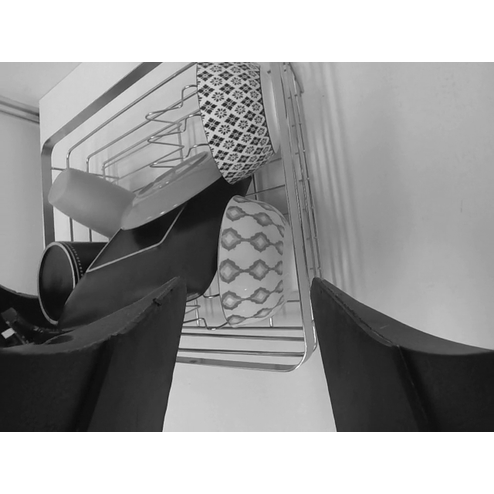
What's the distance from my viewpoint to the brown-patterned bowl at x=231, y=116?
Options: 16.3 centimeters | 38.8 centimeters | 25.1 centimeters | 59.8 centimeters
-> 25.1 centimeters
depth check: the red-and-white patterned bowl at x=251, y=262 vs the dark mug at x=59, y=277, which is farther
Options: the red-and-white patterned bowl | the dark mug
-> the dark mug
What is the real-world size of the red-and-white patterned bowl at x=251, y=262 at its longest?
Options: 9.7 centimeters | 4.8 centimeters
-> 9.7 centimeters
